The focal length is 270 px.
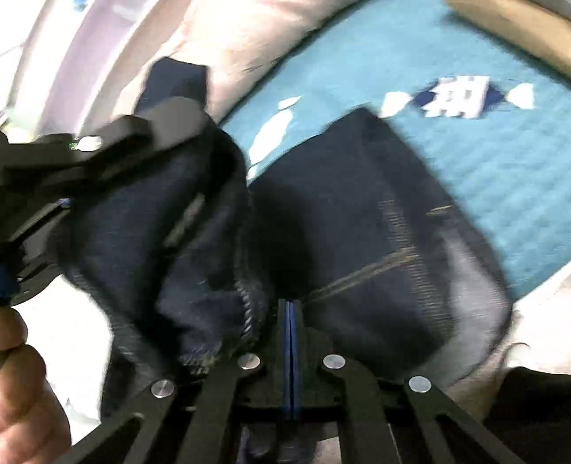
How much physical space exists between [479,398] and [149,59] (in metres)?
1.222

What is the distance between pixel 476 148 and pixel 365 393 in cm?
19.7

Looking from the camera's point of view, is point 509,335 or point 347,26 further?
point 347,26

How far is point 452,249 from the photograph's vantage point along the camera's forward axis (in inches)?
6.28

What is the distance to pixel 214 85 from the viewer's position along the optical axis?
0.480 m

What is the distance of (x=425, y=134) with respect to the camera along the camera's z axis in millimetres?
206

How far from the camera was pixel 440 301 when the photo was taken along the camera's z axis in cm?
15.5

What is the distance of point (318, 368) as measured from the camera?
7.5 centimetres

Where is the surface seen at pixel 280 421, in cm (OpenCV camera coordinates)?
(-0.1, 5.2, 6.3)

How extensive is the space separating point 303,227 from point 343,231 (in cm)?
4.4

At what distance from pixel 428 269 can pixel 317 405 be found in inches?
5.44

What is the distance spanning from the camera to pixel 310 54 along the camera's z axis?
41.5 cm

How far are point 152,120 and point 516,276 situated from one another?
0.203 metres

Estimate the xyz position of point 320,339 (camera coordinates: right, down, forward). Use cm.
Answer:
(1.3, 3.9, 9.3)

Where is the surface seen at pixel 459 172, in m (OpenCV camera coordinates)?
(0.131, -0.046, 0.174)

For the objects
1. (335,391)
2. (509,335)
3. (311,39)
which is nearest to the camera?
(335,391)

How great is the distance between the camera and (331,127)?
11.30 inches

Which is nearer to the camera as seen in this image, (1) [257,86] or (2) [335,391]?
(2) [335,391]

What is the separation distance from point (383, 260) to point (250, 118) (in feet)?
1.275

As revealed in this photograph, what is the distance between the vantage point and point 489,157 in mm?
158

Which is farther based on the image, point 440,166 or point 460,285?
point 440,166

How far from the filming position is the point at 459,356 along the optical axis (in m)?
0.134

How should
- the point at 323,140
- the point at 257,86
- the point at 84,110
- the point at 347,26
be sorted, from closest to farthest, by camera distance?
the point at 323,140 < the point at 347,26 < the point at 257,86 < the point at 84,110
